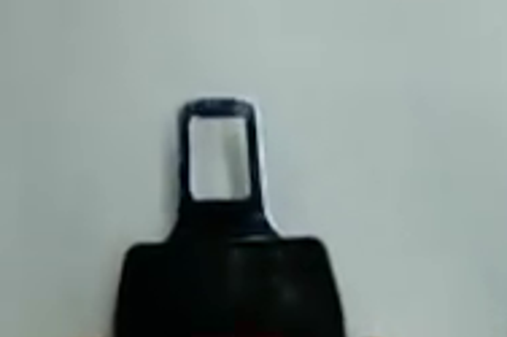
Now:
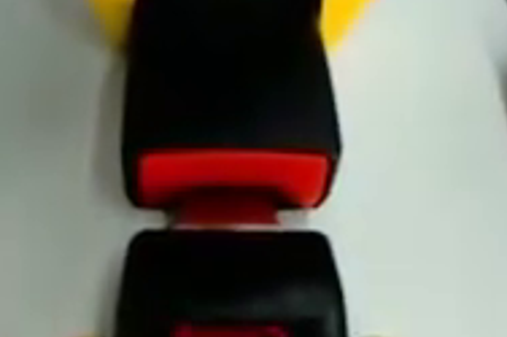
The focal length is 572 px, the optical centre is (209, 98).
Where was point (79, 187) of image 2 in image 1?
out of view
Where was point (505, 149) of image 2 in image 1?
out of view
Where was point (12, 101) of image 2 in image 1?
out of view
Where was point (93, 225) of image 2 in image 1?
out of view
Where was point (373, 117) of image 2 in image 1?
out of view
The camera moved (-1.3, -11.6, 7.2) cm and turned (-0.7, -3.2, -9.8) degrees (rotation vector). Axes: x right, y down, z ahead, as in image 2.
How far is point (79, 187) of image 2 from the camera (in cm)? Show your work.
Match in image 1: out of view, so can't triangulate
Depth ≈ 15.0 cm
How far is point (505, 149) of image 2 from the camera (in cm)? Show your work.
Match in image 1: out of view, so can't triangulate
Depth ≈ 16.1 cm
